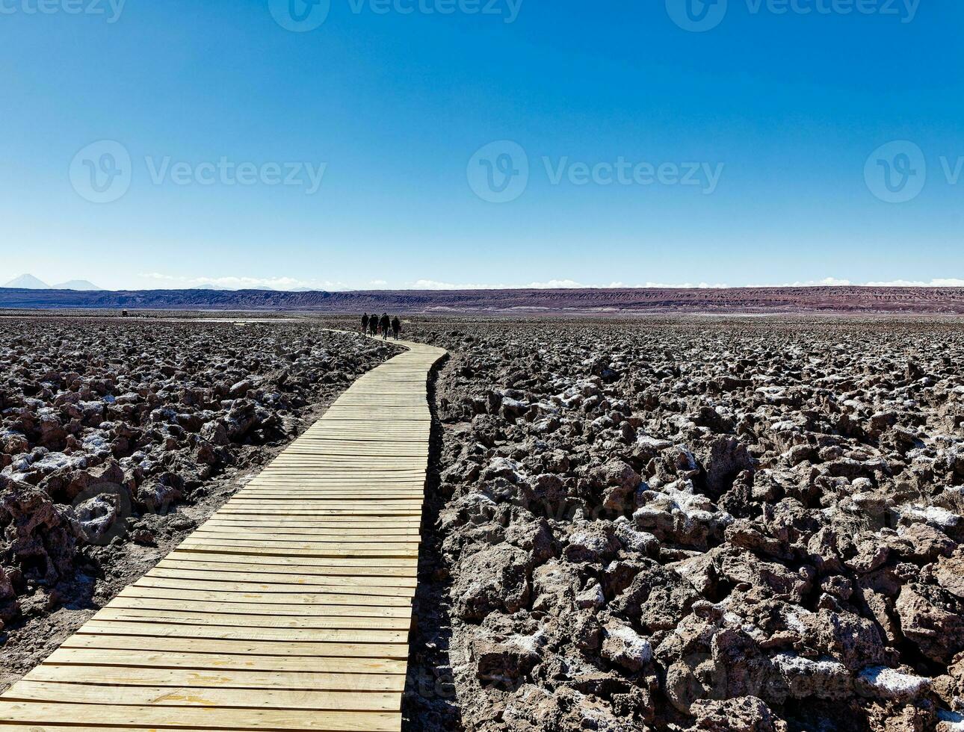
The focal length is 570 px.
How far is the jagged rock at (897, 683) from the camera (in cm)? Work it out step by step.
Endpoints: (855, 678), (930, 688)
True span ≈ 37.7 cm
Span in the image = sqrt((930 - 855)^2 + (688 - 678)^2) = 76 px
Depth = focal length * true span / span in the image = 570 * 37.7 / 76 = 282.8 cm
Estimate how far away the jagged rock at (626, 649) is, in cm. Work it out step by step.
Endpoints: (603, 627), (652, 654)
True span ≈ 30.7 cm
Span in the image = sqrt((652 - 603)^2 + (654 - 627)^2) = 56 px
Depth = focal length * true span / span in the image = 570 * 30.7 / 56 = 312.5 cm
